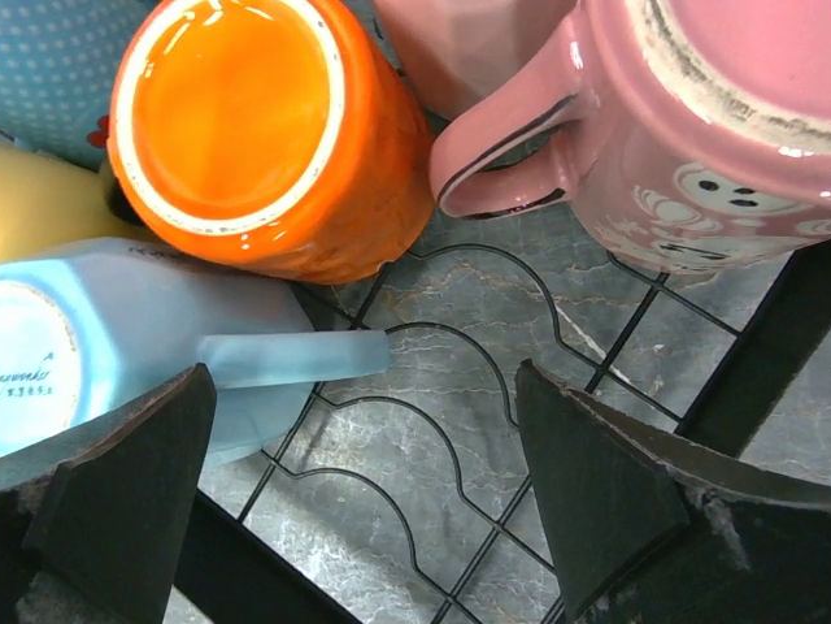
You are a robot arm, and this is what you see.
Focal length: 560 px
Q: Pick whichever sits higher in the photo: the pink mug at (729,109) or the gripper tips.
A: the pink mug at (729,109)
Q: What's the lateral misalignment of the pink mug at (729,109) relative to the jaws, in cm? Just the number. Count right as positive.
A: +5.9
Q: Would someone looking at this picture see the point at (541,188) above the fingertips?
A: yes
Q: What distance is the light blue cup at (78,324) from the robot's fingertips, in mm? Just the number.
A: 71
